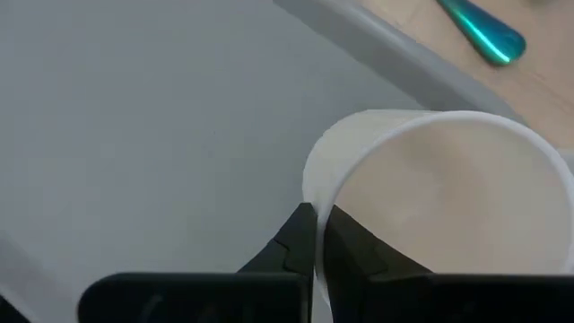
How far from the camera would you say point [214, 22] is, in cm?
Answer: That's 20.6 cm.
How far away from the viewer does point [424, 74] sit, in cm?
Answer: Point [424, 74] sits about 18.2 cm away.
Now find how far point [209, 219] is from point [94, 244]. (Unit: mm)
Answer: Around 116 mm, point to point.
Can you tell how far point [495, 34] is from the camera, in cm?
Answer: Around 16.5 cm.
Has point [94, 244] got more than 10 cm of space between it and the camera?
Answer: yes
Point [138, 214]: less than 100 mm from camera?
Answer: no
